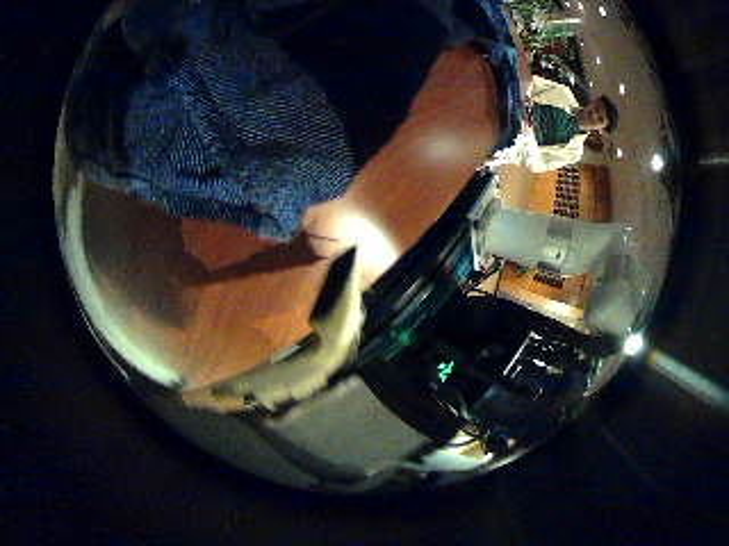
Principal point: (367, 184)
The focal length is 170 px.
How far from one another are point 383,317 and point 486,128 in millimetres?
245

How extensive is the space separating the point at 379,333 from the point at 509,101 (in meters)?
0.34

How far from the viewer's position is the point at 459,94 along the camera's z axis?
11.4cm

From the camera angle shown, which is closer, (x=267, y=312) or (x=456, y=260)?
(x=267, y=312)

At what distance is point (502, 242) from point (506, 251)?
1.9 centimetres

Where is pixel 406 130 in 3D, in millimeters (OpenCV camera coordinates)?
(21, -29, 90)

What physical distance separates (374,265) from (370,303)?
152 mm

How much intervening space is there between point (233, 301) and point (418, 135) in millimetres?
125

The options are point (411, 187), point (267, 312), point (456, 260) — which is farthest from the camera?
point (456, 260)

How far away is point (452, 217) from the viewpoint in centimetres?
26.0

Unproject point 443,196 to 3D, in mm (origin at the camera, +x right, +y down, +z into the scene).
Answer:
(53, 9, 115)

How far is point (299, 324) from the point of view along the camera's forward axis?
0.228ft

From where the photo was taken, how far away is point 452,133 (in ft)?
0.37

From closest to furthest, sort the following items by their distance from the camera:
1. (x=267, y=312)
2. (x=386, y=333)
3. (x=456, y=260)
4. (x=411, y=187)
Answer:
1. (x=267, y=312)
2. (x=411, y=187)
3. (x=386, y=333)
4. (x=456, y=260)

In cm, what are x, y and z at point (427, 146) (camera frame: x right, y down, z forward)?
(3.6, -2.3, 10.0)

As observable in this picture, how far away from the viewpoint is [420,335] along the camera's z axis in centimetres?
23.5

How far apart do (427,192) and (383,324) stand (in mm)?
193

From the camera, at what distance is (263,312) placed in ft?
0.20

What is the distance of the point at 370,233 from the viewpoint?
85mm

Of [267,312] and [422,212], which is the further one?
[422,212]

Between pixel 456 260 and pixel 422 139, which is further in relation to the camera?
pixel 456 260

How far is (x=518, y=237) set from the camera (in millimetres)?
214

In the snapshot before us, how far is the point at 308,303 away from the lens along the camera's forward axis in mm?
72
